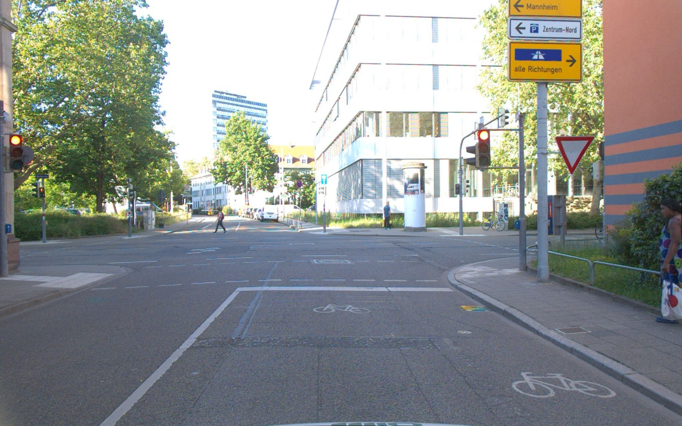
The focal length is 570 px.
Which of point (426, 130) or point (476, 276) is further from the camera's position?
point (426, 130)

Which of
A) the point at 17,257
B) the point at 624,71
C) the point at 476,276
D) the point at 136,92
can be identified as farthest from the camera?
the point at 136,92

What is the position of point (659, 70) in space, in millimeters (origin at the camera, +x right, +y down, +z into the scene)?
(8130, -3455, 14882)

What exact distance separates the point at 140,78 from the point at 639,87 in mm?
26524

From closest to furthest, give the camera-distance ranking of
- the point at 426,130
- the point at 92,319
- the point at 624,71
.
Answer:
the point at 92,319 < the point at 624,71 < the point at 426,130

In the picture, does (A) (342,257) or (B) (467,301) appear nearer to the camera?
(B) (467,301)

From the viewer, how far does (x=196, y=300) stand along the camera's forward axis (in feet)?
33.1

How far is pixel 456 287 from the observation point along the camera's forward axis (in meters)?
11.8

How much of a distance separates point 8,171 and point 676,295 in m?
13.9

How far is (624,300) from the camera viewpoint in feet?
28.9

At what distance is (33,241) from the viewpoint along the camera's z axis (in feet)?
105

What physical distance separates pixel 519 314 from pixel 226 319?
4.27 meters

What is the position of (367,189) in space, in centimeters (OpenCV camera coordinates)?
(169, -162, 4718)

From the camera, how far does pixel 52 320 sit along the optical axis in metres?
8.79

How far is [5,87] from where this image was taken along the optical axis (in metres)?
14.1

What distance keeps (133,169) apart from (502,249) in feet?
112

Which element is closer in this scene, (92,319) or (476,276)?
(92,319)

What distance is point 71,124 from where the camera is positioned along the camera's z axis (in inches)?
1250

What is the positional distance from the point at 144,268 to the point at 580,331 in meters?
12.5

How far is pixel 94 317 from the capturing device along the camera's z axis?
29.2 feet

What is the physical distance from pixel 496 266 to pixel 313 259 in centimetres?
539

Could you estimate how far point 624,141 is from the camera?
16402 millimetres

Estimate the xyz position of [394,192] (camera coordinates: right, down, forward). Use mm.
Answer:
(3925, -1347, 47489)
